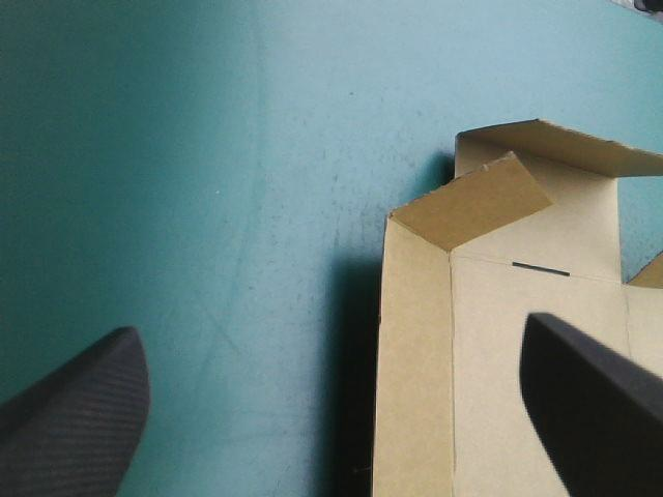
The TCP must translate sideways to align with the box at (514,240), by 163 millimeters to the right.
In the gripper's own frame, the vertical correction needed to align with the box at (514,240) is 101 millimeters down.
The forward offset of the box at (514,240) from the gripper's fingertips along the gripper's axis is 309 millimeters.
